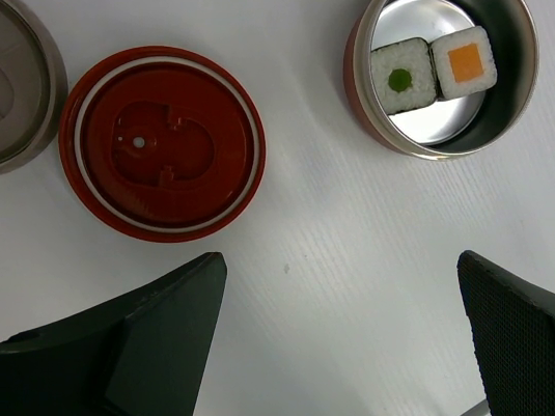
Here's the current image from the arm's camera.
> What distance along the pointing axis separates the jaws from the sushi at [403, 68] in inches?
About 5.6 in, forward only.
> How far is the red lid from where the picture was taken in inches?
I'd estimate 9.9 in.
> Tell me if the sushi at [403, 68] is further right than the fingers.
yes
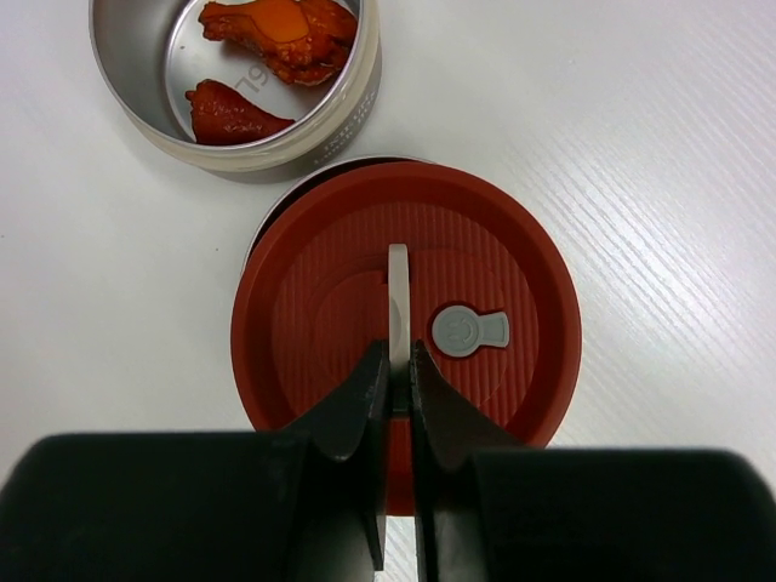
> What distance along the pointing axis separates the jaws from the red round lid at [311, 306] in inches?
About 0.7 in, forward only.
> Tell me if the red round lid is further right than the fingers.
no
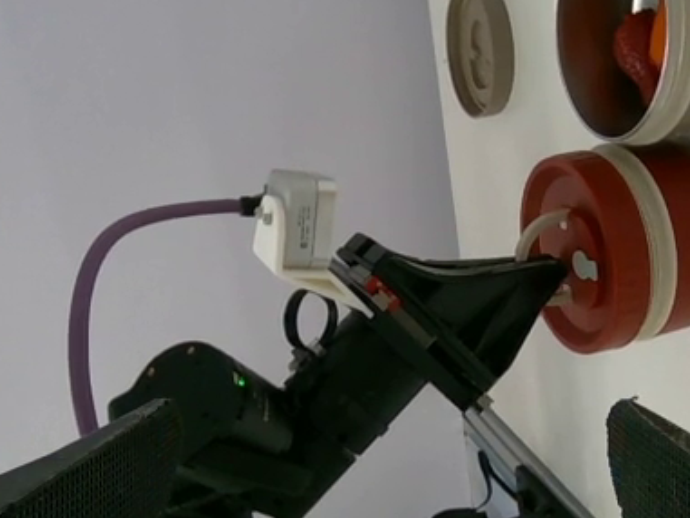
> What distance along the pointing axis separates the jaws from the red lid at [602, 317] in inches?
About 6.3 in, forward only.
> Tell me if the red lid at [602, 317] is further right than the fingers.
yes
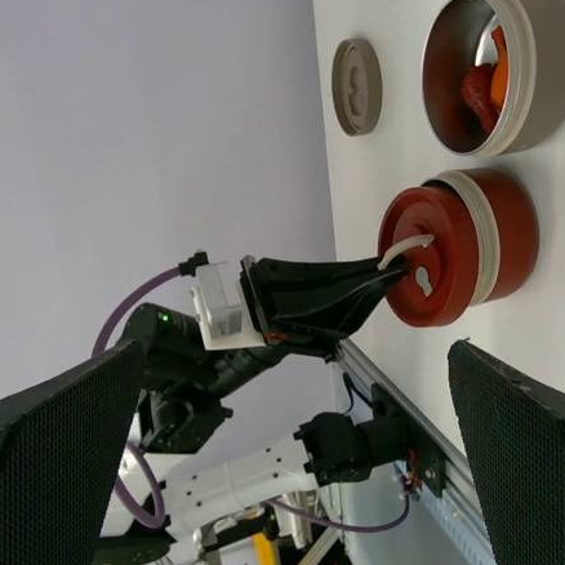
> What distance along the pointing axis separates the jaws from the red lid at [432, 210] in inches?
About 8.1 in, forward only.
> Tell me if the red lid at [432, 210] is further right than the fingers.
yes
